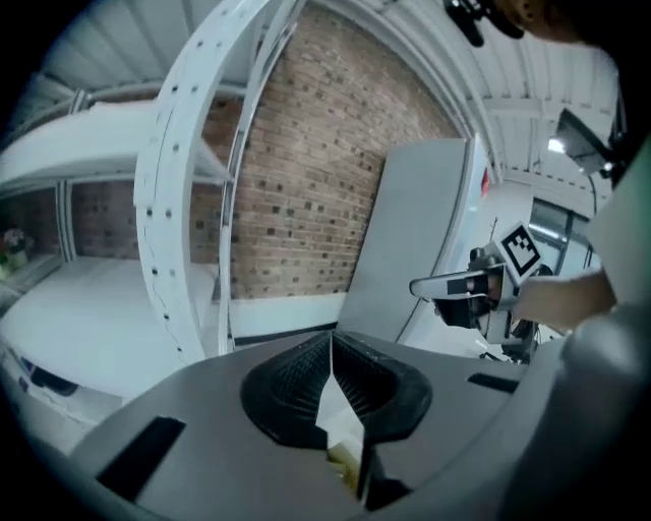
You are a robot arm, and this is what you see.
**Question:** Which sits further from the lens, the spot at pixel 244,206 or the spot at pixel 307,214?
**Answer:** The spot at pixel 307,214.

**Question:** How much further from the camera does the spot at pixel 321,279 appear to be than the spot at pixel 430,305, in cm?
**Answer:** Approximately 36 centimetres.

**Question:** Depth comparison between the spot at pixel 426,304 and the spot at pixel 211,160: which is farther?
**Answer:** The spot at pixel 426,304.

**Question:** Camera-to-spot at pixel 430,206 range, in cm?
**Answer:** Approximately 64 centimetres.

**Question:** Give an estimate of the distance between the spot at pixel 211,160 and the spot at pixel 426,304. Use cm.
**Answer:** Approximately 91 centimetres.

